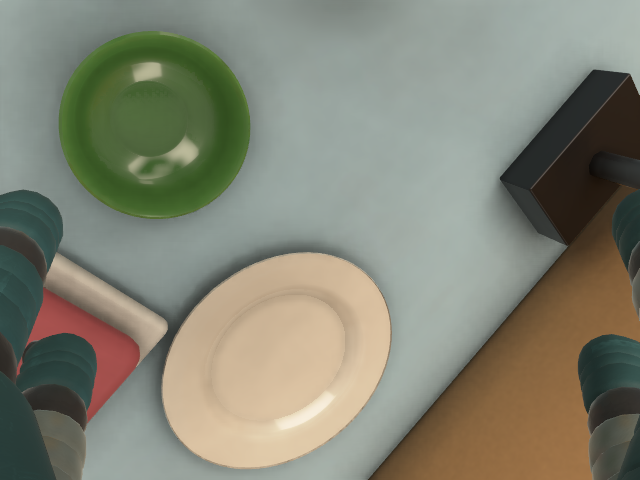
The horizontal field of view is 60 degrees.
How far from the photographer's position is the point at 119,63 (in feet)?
0.957

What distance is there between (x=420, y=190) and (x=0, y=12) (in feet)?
0.943

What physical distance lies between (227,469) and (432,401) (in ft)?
0.644

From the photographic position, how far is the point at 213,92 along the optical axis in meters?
0.314

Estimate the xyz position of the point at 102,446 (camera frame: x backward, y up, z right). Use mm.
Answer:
(-383, -142, -149)

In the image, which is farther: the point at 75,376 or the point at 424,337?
the point at 424,337

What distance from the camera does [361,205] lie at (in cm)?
40.6

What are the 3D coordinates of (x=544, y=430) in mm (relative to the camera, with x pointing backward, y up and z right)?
(-436, -149, 175)

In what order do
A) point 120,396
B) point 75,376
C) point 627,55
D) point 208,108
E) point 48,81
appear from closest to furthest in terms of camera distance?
point 75,376 → point 48,81 → point 208,108 → point 120,396 → point 627,55

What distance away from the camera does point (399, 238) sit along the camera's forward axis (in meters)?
0.432

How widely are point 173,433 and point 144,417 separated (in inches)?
1.09

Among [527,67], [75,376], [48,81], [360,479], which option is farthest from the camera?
[360,479]

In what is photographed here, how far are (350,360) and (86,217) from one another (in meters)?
0.226

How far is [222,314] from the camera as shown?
0.372 meters

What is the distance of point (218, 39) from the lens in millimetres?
322

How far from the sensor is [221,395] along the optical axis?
1.329 ft

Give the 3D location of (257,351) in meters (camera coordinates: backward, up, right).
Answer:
(-0.405, -0.081, -0.045)

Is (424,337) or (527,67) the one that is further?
(424,337)

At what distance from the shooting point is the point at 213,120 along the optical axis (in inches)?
12.72

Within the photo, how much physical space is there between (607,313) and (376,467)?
0.802 ft

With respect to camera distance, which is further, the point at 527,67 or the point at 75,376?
the point at 527,67

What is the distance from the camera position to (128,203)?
29.8 cm

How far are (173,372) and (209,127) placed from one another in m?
0.163
